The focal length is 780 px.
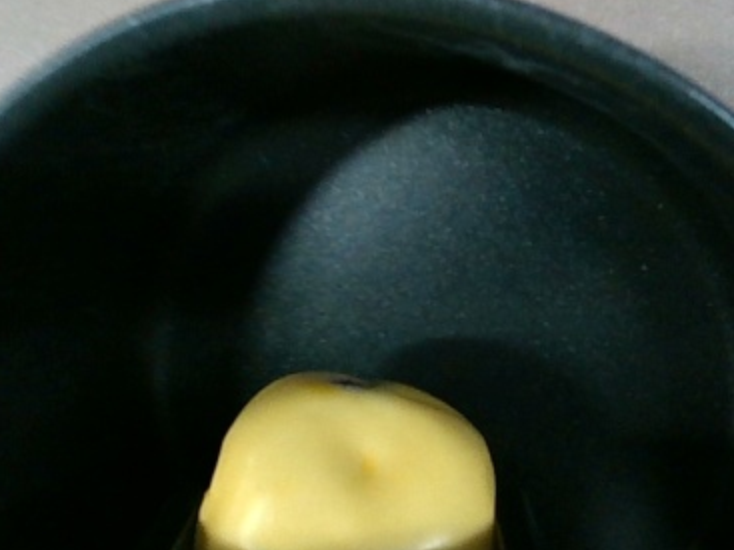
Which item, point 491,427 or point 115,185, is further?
point 491,427

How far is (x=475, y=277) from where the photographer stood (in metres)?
0.188

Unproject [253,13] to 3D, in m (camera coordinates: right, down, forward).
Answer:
(-0.015, -0.034, 0.098)

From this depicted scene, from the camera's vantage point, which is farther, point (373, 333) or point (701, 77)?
point (373, 333)

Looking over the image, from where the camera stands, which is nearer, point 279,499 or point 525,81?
point 279,499

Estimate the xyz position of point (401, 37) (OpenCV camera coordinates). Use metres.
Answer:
(0.005, -0.035, 0.112)

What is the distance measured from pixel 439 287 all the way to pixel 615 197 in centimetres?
4.7

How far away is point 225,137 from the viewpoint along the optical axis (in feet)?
0.587

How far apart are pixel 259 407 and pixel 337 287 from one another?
5.2 centimetres

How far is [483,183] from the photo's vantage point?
183mm

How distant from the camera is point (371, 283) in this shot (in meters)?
0.196

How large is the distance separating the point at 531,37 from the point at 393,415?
0.274 feet

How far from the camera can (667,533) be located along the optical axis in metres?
0.186

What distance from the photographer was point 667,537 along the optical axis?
0.186 meters

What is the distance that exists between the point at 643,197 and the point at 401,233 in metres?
0.058

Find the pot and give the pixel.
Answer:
[415, 343]

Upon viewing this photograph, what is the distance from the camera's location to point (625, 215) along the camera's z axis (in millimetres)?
175

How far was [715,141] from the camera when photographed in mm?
83
